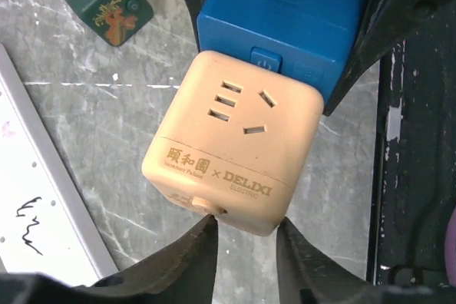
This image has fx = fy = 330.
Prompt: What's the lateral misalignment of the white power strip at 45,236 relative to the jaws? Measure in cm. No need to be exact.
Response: 18 centimeters to the left

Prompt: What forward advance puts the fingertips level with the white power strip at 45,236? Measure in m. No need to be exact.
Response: 0.06 meters

